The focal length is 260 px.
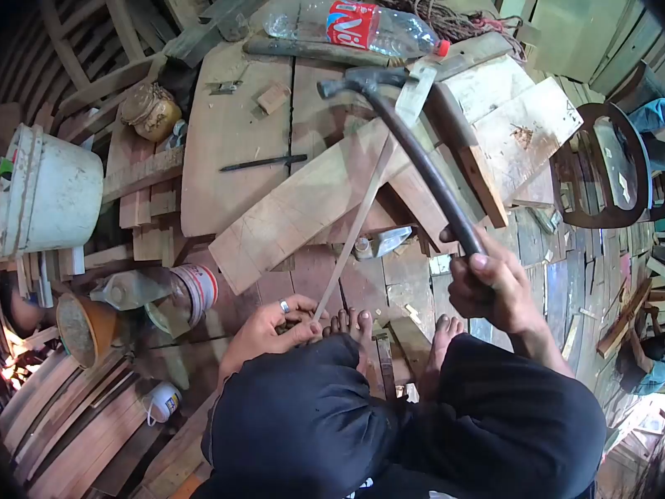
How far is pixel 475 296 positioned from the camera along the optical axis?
0.717ft

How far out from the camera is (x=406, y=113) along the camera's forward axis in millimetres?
279

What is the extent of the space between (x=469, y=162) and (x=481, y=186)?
0.118ft

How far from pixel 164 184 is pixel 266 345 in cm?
45.1

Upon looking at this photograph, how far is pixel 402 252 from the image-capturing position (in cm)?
100.6

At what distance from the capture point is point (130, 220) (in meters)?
0.481

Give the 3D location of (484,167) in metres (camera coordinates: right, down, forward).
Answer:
(0.199, -0.110, 0.283)

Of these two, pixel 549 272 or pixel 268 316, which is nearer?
pixel 268 316

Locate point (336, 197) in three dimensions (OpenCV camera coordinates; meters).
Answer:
(0.005, -0.068, 0.330)

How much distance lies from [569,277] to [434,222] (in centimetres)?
127.5

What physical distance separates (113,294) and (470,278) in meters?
0.839

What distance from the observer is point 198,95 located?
36.2 cm

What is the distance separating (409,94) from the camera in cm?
27.9

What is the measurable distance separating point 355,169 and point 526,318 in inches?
10.68

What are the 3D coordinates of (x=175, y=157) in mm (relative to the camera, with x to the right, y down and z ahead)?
(-304, -180, 406)

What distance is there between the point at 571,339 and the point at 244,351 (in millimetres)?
1589

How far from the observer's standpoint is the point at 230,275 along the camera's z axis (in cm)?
34.0

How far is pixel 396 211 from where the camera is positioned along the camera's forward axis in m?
0.339

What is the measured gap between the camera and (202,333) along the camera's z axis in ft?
3.556
